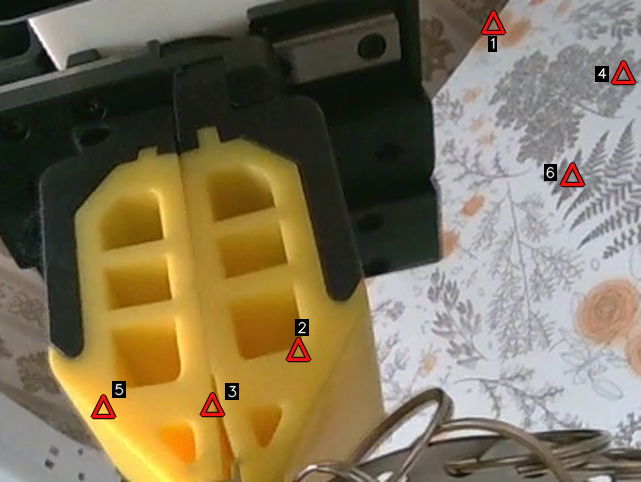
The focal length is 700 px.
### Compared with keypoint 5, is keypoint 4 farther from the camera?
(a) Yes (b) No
a

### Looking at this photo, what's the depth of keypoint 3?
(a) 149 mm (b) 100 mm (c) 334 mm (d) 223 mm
b

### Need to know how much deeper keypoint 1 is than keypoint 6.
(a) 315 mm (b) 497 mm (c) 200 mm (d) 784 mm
c

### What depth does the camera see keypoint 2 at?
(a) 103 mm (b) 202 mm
a

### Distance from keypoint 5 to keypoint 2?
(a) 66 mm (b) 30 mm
b

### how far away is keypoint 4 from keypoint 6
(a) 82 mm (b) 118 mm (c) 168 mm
a

